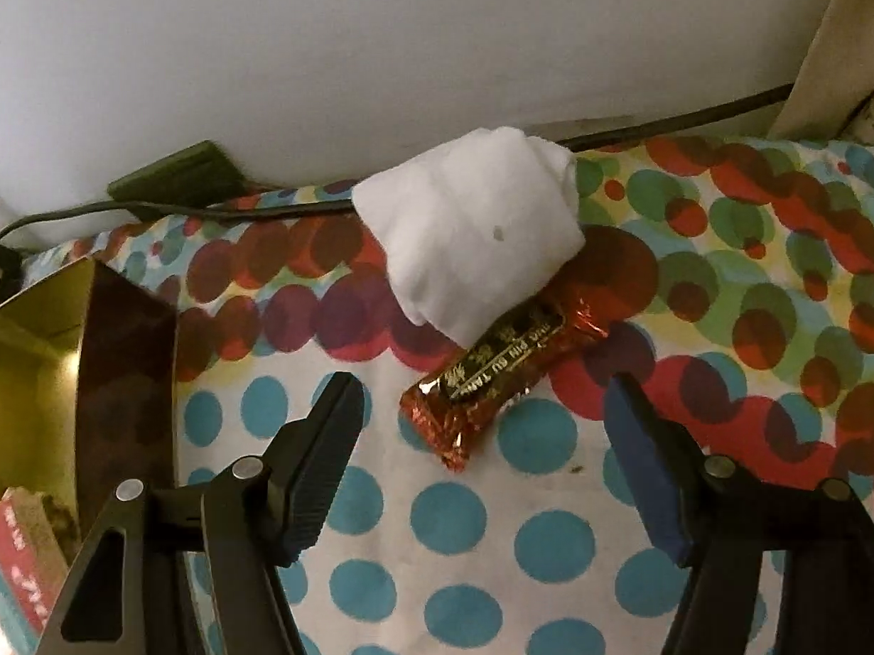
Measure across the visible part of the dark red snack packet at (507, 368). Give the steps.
True size ≈ 6.4 cm
Edges: (424, 439), (586, 303)
Size in the image = √((586 - 424)² + (439 - 303)²) = 212 px
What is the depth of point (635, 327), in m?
0.137
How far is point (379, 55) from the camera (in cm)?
14.7
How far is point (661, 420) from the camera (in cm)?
8.7
